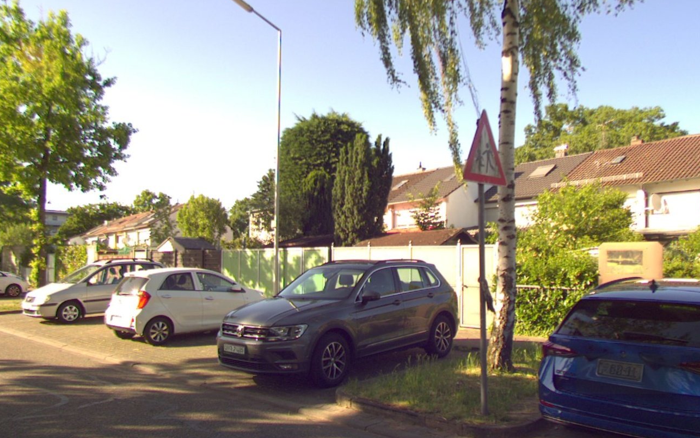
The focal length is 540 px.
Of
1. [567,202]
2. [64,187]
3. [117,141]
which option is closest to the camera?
[117,141]

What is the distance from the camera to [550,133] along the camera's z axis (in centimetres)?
5016

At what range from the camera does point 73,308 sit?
14.4 m

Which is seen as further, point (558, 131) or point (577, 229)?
point (558, 131)

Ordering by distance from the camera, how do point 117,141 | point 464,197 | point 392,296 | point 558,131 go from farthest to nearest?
1. point 558,131
2. point 464,197
3. point 117,141
4. point 392,296

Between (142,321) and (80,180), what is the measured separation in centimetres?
1096

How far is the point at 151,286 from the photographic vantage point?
421 inches

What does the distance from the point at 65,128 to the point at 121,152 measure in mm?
1981

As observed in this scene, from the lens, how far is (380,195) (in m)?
15.9

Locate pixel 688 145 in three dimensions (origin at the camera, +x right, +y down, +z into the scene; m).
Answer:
(17.31, -3.62, 27.74)

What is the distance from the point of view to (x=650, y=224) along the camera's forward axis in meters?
26.2

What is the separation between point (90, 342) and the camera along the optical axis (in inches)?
436

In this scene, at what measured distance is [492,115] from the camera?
5.55 meters

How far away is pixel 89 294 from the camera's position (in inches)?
577

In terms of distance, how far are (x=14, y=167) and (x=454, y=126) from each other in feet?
51.3

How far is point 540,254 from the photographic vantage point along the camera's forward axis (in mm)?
12108

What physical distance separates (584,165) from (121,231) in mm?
55012

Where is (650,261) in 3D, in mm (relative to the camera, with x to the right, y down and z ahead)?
(5400, 753, 9677)

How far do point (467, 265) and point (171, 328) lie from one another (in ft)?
21.2

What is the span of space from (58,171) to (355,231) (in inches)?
396

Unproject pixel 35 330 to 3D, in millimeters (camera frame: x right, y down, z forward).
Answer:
(-7628, 2627, 13154)

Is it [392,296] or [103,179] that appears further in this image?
[103,179]

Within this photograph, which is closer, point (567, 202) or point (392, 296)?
point (392, 296)
